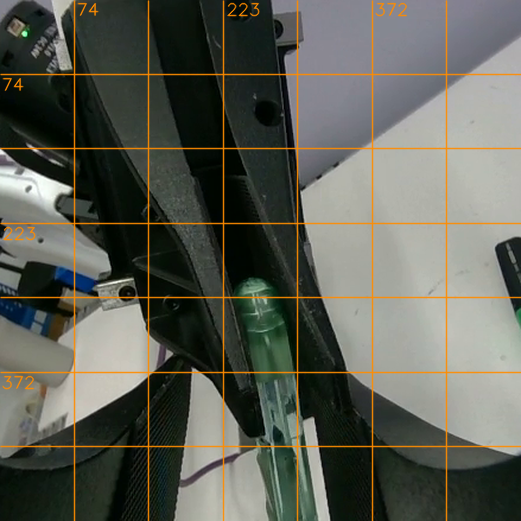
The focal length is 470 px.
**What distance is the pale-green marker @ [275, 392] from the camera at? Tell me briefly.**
About 11.0 cm from the camera.

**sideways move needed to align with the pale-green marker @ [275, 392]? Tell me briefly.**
It comes to 0.6 cm right.

